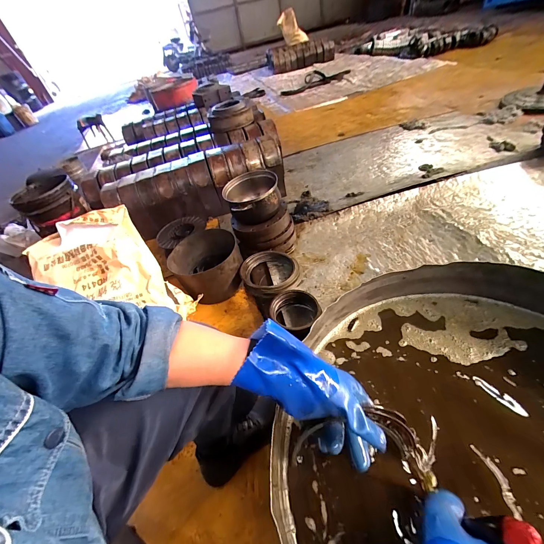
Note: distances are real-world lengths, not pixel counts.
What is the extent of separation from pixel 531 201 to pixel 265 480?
1.48 m

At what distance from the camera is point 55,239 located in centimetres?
93.5

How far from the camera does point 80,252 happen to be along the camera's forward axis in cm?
83.5

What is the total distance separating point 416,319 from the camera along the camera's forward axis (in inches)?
20.18

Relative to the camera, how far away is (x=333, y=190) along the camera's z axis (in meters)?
1.40

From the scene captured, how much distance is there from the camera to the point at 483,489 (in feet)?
1.11

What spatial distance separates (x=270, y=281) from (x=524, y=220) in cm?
107.1

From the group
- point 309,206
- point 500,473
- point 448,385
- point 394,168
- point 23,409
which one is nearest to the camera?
point 23,409

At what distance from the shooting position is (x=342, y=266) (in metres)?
1.00

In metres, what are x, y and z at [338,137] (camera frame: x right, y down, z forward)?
(0.502, -1.010, 2.007)

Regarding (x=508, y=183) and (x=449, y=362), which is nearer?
(x=449, y=362)

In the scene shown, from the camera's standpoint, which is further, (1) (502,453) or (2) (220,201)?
(2) (220,201)

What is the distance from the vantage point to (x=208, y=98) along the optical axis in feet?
7.42

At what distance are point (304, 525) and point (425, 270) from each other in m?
0.43

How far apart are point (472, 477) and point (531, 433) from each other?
10.6 cm

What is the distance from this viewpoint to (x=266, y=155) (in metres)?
1.29

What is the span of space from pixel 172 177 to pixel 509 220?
4.893 feet

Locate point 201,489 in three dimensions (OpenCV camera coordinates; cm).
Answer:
(-16.8, 51.4, 63.3)

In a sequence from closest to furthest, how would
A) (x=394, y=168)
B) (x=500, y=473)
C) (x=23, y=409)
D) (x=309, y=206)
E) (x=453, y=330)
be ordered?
(x=23, y=409), (x=500, y=473), (x=453, y=330), (x=309, y=206), (x=394, y=168)

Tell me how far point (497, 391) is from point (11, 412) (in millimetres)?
581

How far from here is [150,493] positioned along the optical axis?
633 millimetres

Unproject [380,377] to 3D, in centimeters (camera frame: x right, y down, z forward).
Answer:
(18.2, 17.6, 44.8)

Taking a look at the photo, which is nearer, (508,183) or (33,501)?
(33,501)
